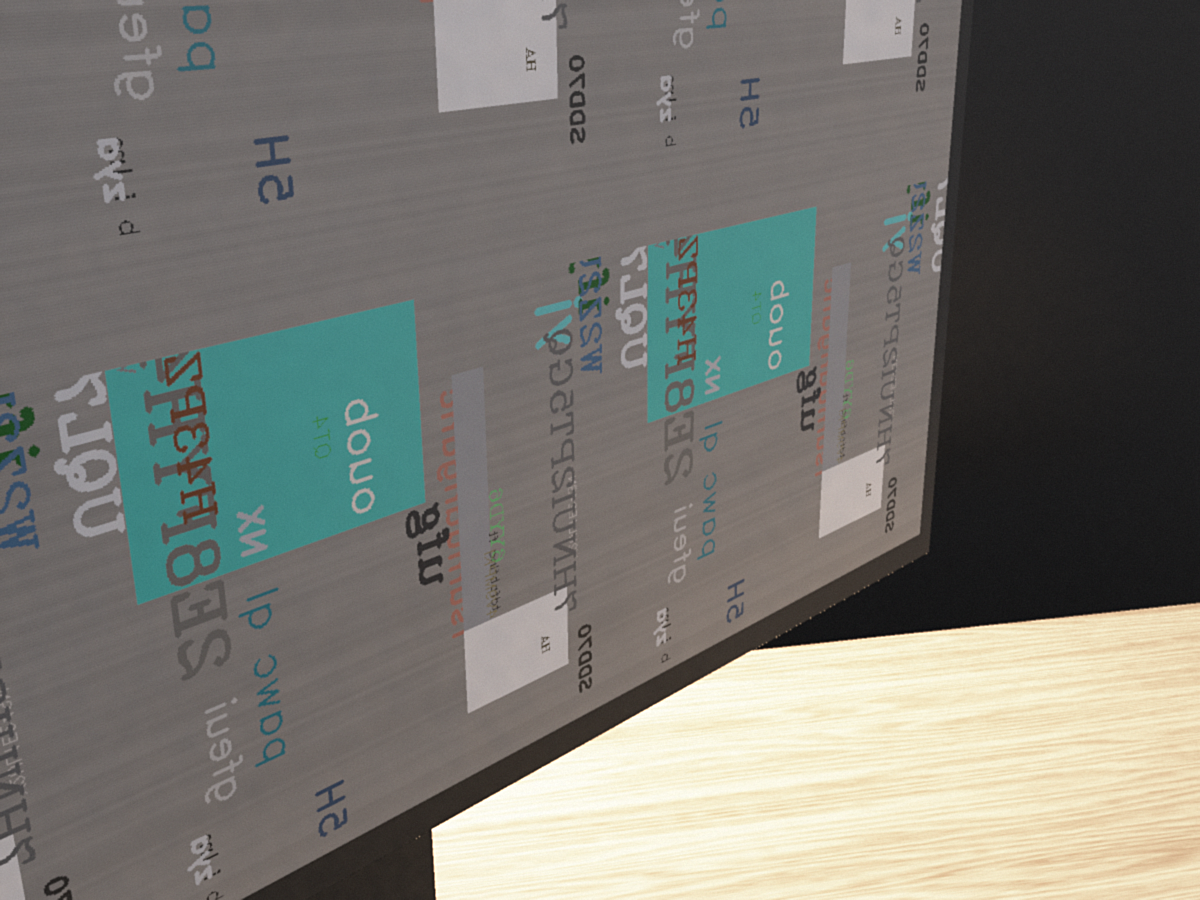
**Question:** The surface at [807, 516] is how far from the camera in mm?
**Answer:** 494mm

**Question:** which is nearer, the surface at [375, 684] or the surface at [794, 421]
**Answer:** the surface at [375, 684]

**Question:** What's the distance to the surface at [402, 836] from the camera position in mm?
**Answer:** 386mm

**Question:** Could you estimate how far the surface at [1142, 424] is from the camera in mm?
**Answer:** 1037mm

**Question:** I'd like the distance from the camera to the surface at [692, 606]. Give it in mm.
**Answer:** 457mm

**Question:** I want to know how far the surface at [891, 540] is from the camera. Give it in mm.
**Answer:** 541mm

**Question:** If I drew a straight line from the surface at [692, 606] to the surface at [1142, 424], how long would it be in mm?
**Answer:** 695mm

